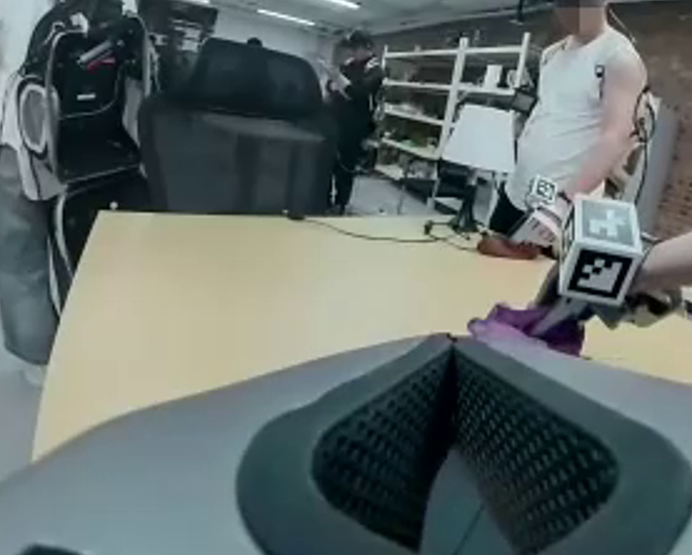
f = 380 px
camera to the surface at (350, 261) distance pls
Around 77.8 centimeters
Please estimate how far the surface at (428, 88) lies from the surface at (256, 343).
Around 430.3 centimeters
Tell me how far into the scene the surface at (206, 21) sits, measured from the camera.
Around 480.4 centimeters
